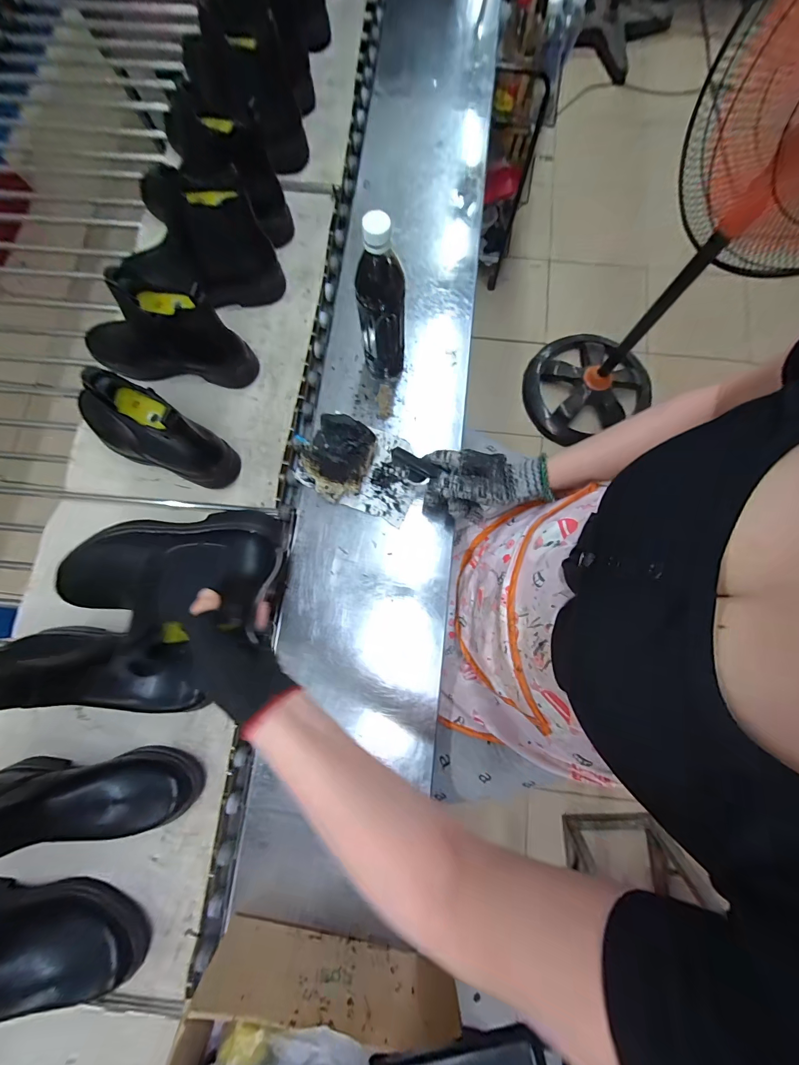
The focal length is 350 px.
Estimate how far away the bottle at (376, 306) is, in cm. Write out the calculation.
Edge pixels: (378, 209), (378, 379)
Physical size ≈ 22.0 cm
Apparent size = 379 − 209 = 170 px
Distance from the camera = focal length × physical size ÷ apparent size = 350 × 22.0 ÷ 170 = 45.3 cm
